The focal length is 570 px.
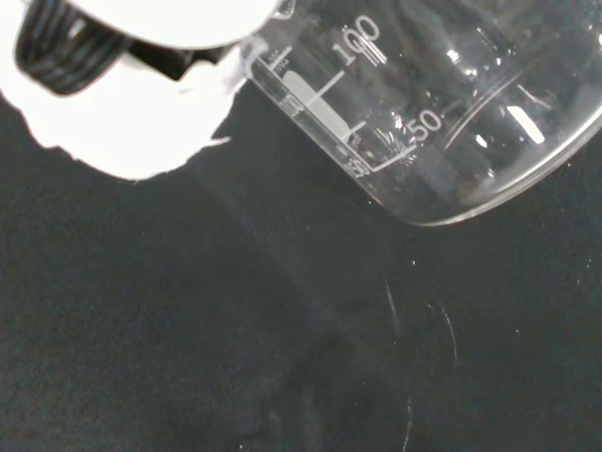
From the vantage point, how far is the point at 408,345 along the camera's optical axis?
0.970 ft

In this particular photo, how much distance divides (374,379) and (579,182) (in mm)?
169

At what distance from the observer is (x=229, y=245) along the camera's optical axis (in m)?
0.26

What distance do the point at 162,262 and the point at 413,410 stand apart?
0.489 ft

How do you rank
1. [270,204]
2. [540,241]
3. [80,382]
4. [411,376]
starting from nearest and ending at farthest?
1. [80,382]
2. [270,204]
3. [411,376]
4. [540,241]

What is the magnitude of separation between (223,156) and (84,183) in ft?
0.20

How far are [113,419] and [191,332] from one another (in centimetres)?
4.7

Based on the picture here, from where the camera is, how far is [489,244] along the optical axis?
314 mm

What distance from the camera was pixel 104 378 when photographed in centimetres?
24.1

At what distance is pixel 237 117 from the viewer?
26.1 cm

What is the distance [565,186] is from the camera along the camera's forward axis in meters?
0.33

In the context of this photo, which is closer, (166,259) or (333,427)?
(166,259)

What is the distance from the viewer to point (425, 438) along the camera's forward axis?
0.982 feet

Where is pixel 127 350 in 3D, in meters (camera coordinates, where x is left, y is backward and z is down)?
(0.074, -0.244, 0.052)

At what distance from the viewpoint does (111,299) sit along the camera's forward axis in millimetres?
241

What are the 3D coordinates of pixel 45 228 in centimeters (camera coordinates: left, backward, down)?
(10.3, -23.2, 0.1)

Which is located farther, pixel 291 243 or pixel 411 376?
pixel 411 376

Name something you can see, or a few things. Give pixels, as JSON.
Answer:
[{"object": "handheld beaker", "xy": [442, 123]}]
